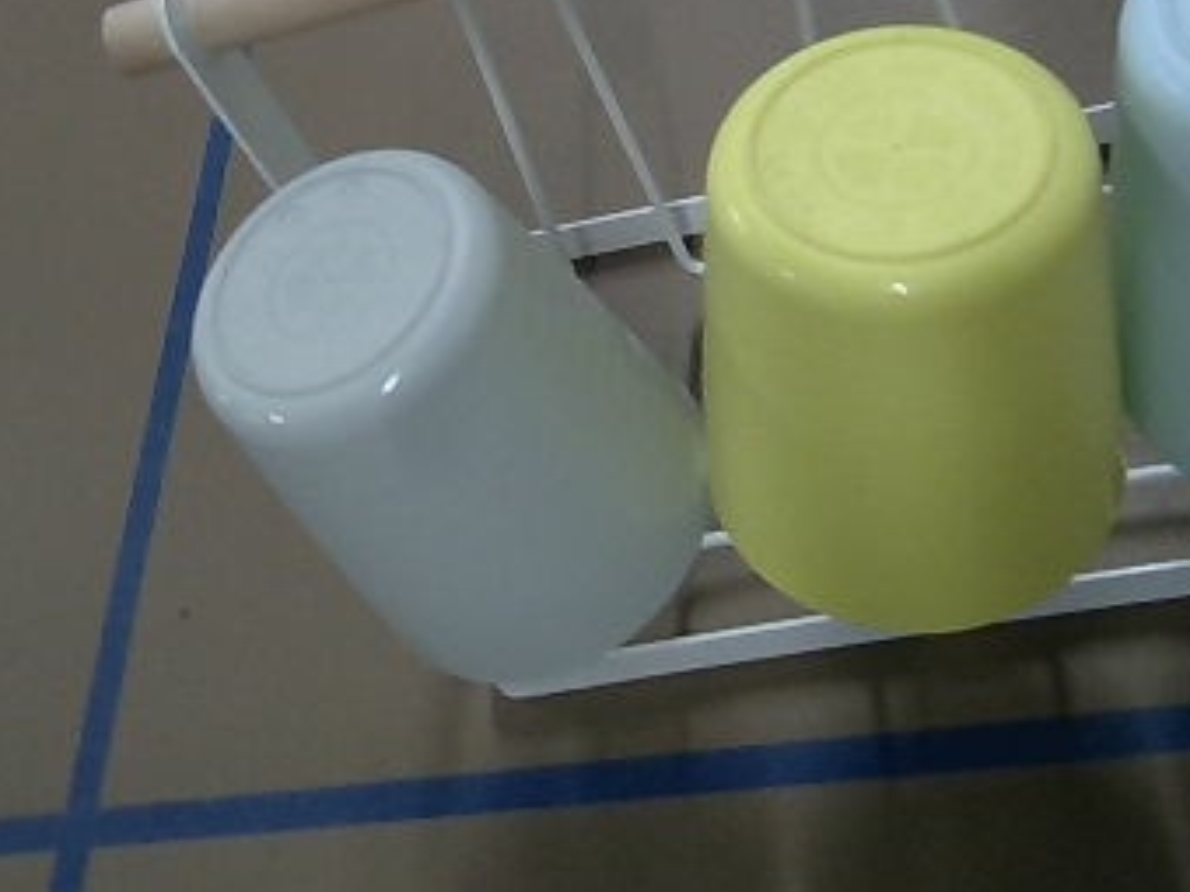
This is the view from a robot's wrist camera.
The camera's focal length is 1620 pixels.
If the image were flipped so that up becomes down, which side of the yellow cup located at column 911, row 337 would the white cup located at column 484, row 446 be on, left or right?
Left.
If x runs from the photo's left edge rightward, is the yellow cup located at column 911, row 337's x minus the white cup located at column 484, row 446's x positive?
Yes.
